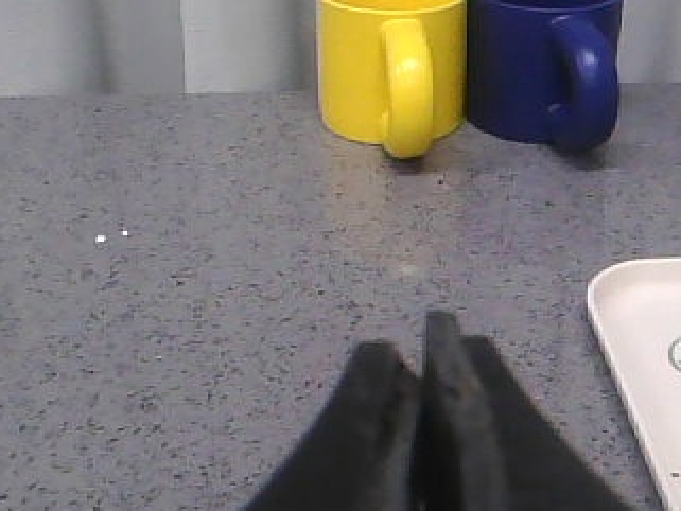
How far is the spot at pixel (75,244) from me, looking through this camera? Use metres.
0.512 m.
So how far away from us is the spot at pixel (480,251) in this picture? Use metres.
0.493 m.
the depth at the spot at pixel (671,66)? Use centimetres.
67.9 cm.
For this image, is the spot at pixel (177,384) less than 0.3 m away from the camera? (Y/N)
N.
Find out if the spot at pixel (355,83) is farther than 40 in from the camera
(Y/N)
N.
